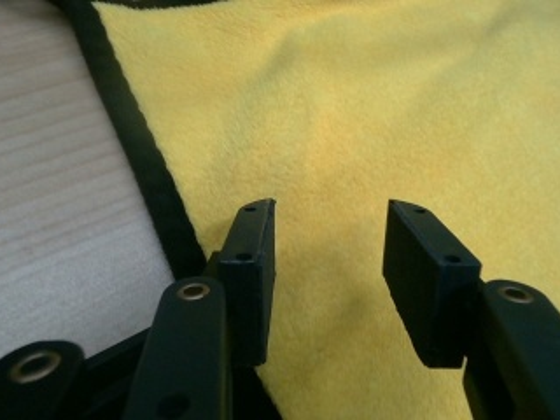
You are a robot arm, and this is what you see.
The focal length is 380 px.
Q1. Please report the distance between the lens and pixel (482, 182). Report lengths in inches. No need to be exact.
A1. about 6 in

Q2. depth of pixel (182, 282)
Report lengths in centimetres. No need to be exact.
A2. about 7 cm

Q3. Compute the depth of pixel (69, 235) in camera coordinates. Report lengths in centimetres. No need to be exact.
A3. about 11 cm

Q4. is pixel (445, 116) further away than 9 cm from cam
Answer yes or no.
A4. yes

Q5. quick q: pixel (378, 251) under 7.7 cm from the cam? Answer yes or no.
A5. no

